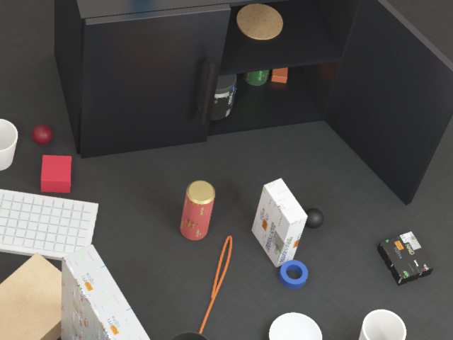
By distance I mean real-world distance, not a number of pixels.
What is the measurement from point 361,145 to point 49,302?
724 mm

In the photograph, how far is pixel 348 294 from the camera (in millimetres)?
2112

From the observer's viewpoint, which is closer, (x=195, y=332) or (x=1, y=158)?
(x=195, y=332)

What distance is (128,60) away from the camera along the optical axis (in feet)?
6.561

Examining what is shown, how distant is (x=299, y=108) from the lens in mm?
2346

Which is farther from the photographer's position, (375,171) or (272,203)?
(375,171)

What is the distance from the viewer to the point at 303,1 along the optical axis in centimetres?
225.9

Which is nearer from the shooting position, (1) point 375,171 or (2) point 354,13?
(2) point 354,13

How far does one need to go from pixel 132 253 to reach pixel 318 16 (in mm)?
606

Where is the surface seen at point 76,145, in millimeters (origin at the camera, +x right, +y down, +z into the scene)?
(-299, -48, 2215)

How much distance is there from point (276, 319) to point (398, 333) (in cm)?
22.3

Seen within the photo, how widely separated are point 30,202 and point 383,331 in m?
0.705

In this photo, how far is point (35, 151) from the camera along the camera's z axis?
2.209 meters

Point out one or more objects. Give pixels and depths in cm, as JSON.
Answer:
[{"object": "coaster", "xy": [259, 21], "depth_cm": 220.6}]

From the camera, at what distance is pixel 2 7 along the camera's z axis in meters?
2.416

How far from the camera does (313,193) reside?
2237 mm

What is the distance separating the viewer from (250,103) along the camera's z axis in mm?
2337

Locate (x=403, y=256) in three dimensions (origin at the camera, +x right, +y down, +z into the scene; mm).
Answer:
(341, 165, 2144)
